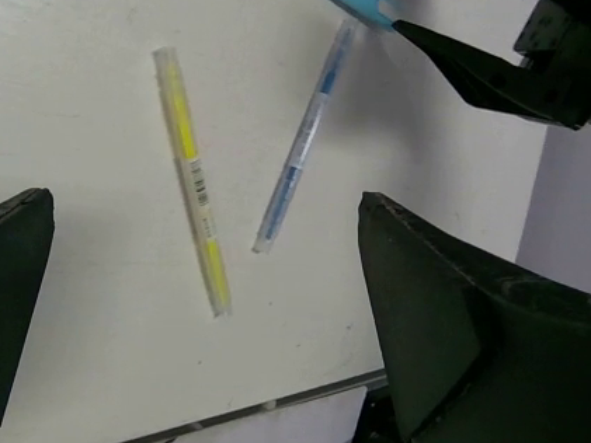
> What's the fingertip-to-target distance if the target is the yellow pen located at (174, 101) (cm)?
11
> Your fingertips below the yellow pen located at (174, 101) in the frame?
yes
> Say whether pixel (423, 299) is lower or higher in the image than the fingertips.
lower
